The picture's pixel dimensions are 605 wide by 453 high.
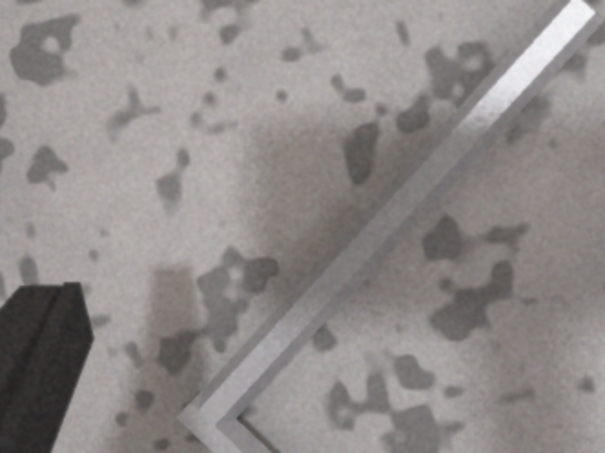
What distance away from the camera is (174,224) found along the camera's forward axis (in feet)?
0.447

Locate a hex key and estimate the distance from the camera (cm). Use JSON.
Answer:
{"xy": [361, 259], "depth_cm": 12.4}

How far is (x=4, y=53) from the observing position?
0.455 feet

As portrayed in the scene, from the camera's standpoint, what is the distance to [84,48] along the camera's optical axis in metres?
0.135

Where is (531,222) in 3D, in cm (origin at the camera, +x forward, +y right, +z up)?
(12.2, 3.2, 0.0)

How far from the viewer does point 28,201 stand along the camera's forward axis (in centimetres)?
14.2

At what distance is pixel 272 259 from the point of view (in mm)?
133

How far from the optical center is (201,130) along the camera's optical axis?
5.22 inches

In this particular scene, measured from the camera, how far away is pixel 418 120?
0.124m

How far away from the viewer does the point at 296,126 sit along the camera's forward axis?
12.9 centimetres
